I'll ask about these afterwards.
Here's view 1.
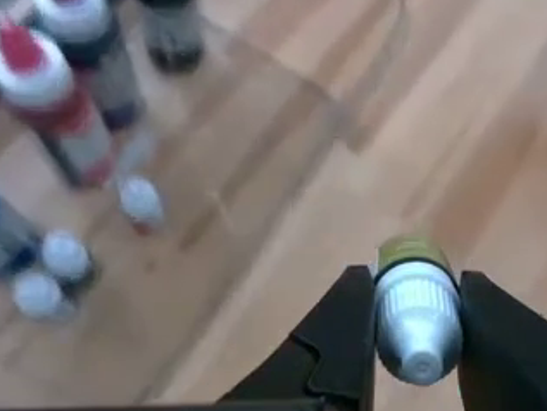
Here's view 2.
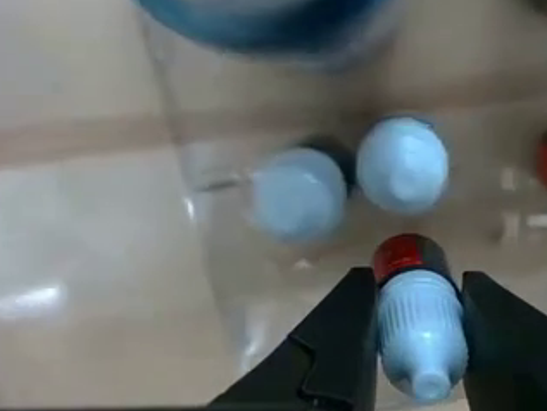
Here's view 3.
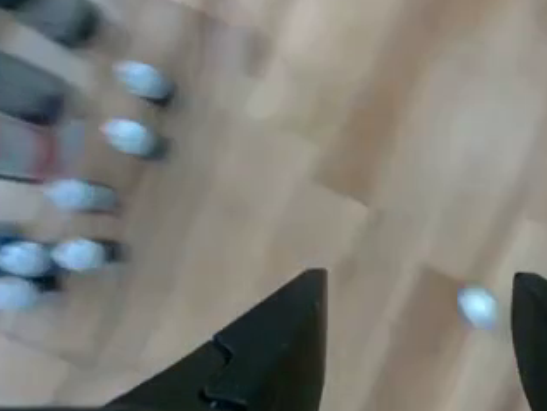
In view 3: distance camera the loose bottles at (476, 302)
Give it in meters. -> 0.279
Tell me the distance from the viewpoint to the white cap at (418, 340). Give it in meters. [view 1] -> 0.084
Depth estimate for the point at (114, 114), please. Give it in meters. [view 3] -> 0.370
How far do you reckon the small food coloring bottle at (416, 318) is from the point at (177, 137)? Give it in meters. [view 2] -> 0.085
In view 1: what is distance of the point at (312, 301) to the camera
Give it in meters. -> 0.317
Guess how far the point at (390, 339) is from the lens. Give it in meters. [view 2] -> 0.087
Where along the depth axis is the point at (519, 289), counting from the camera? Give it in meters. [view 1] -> 0.323
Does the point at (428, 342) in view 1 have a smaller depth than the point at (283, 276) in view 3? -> yep
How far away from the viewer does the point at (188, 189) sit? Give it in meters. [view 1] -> 0.337
